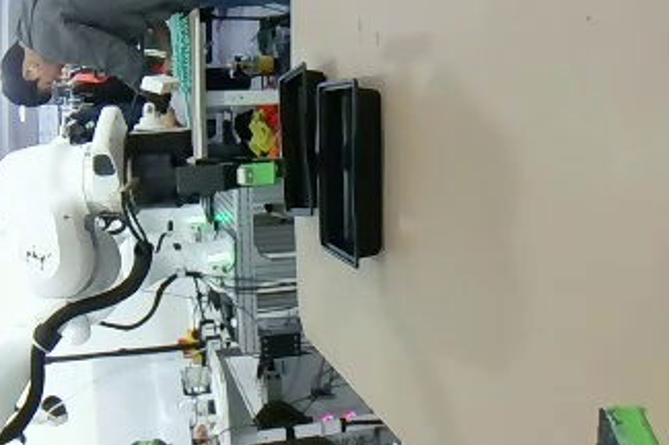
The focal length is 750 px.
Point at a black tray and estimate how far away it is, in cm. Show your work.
Position in the image: (346, 106)
Edges: (349, 81), (349, 262)
Apparent size = 262 − 81 = 181 px
True size ≈ 19.0 cm
Depth = focal length × true size / apparent size = 750 × 19.0 / 181 = 78.7 cm
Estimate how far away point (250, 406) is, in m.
2.831
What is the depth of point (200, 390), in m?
2.635
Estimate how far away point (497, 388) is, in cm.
54.5
